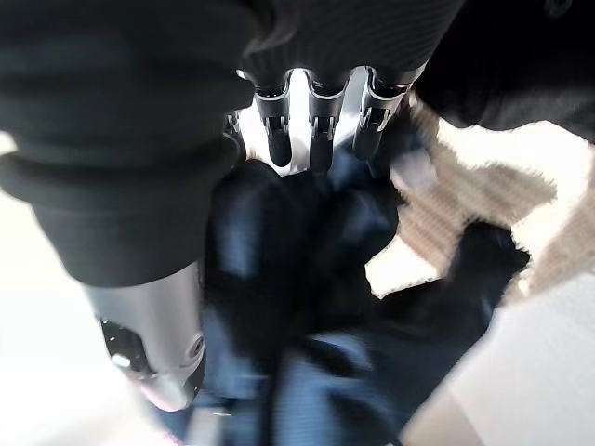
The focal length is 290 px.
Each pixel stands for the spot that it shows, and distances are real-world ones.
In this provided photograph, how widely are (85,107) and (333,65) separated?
6.7 cm

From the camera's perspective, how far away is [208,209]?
0.07 metres

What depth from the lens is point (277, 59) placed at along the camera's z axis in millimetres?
82

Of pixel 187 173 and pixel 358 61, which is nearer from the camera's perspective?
pixel 187 173

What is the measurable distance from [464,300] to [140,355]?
129mm

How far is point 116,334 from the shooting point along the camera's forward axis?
73 mm

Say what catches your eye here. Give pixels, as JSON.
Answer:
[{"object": "dark cloth", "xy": [307, 278]}]

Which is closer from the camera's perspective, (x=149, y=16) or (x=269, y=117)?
(x=149, y=16)

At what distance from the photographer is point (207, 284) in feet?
0.45

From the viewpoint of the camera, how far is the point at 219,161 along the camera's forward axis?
64 mm

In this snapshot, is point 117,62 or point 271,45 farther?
point 271,45

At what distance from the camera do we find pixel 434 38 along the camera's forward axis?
0.252 feet

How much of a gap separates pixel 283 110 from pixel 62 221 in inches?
4.22

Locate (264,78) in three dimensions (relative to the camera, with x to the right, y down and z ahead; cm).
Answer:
(-0.6, -5.4, 9.9)

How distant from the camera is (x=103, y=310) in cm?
6.9

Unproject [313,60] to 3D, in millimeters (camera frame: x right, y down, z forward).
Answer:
(8, -49, 82)

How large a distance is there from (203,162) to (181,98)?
13mm

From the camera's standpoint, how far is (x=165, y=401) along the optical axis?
89mm
